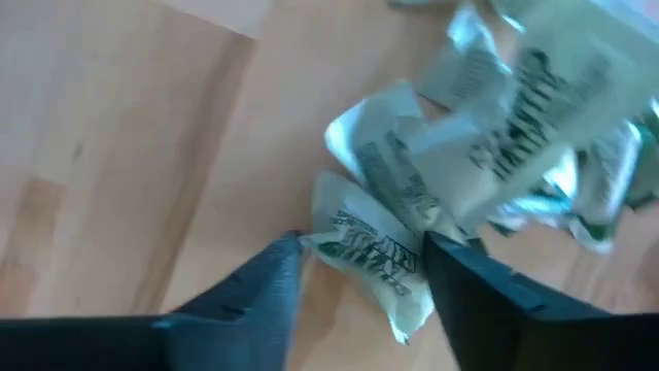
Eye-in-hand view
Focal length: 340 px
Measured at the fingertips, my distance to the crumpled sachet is 1.6 cm.
